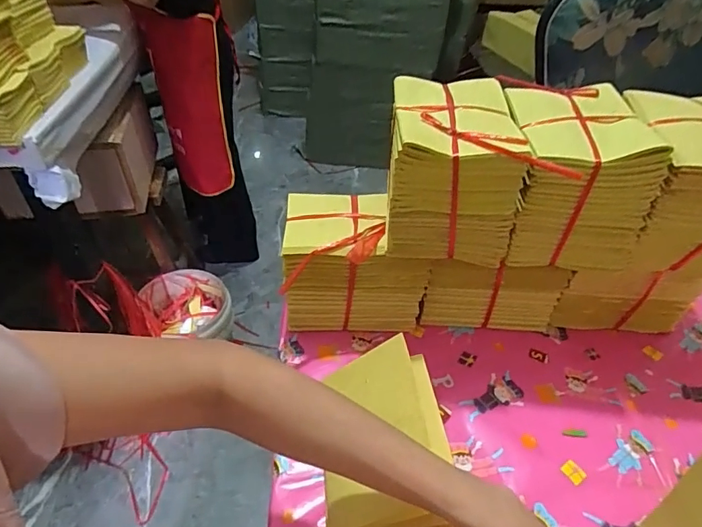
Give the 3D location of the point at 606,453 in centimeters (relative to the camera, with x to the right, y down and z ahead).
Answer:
(26.5, 19.7, 49.2)

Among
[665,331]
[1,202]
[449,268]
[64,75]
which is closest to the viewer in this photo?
[449,268]

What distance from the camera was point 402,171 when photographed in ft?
1.398

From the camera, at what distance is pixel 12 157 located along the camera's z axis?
0.774m

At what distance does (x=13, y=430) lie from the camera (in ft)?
0.753

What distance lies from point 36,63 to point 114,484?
3.151 feet

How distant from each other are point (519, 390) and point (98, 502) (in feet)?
3.557

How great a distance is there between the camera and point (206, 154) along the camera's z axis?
1.430 metres

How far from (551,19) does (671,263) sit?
70.7 centimetres

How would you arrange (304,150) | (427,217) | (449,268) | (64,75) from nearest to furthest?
(427,217) < (449,268) < (64,75) < (304,150)

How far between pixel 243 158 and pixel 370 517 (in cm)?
223.7

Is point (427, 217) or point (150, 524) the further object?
point (150, 524)

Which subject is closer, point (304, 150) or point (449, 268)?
point (449, 268)

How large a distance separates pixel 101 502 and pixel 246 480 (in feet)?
1.132

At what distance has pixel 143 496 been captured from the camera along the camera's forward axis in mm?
1137

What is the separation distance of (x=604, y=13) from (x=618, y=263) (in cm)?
73.0

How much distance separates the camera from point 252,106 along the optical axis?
2.515 m

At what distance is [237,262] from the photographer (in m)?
1.746

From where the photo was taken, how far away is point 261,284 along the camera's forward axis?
1697mm

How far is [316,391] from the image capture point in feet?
1.096

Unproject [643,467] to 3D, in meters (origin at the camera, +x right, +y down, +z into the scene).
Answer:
(0.298, 0.208, 0.483)

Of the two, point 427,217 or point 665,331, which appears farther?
point 665,331

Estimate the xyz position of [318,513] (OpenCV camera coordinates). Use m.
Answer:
(-0.030, 0.234, 0.444)
